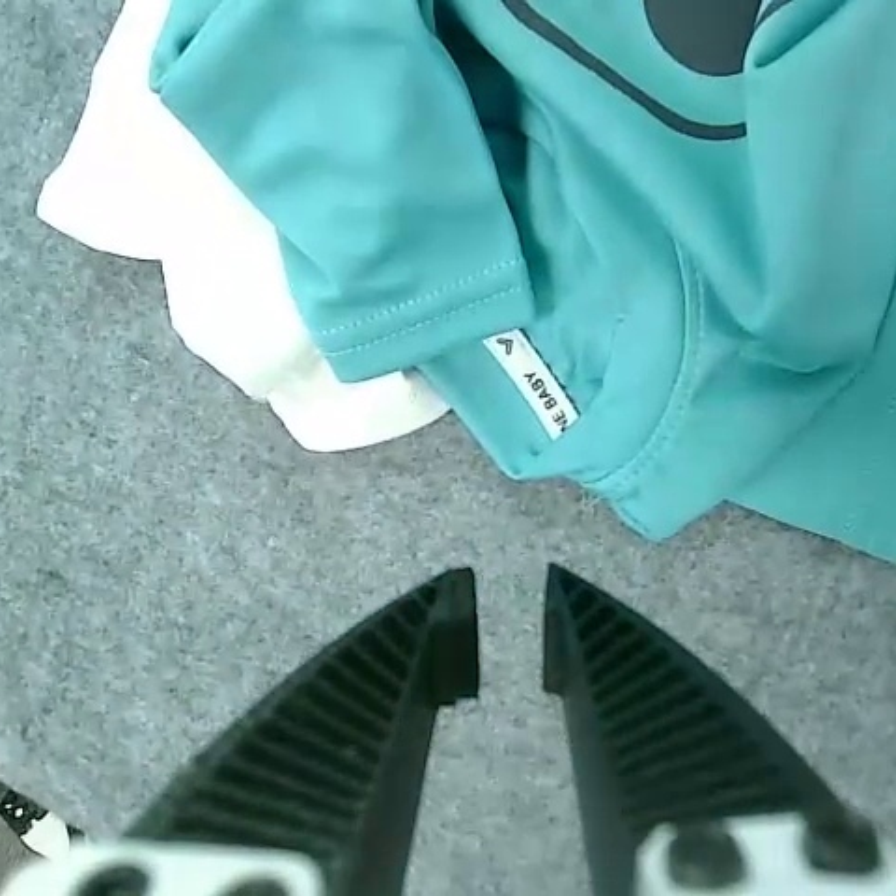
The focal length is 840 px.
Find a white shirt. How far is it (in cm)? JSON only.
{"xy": [174, 224], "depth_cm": 22.8}
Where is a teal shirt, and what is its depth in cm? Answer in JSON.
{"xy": [771, 282], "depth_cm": 19.7}
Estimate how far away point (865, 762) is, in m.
0.23
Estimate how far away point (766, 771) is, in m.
0.09
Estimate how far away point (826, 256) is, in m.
0.20
